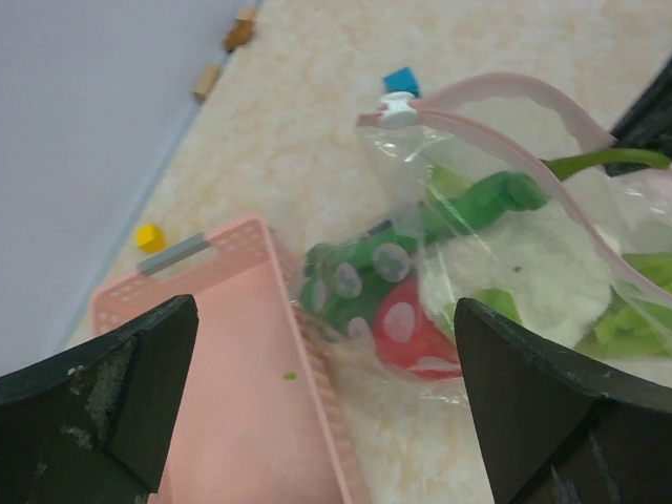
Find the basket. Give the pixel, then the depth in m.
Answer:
(230, 358), 0.474 m

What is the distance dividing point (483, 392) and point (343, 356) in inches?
12.29

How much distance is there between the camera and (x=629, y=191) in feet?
0.681

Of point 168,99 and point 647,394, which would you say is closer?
point 647,394

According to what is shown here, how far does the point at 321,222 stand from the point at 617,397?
0.439m

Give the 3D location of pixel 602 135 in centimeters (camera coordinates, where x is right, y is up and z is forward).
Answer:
(11.4, 5.0, 19.7)

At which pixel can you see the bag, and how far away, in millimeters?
(520, 264), 243 millimeters

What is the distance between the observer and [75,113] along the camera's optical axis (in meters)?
0.517

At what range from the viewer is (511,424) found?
104mm

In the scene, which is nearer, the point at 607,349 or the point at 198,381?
the point at 607,349

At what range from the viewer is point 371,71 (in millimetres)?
557

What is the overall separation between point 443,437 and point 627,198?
259 millimetres

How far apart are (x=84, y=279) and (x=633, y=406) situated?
64.5 centimetres

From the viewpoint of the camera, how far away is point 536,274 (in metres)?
0.242

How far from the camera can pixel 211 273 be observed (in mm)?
488

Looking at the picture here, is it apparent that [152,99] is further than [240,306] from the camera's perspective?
Yes

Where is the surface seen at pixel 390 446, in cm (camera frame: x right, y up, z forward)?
(4.7, -17.1, 39.9)

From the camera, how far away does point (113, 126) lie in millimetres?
565

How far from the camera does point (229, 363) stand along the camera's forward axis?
47.3cm

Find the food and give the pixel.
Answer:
(398, 326)
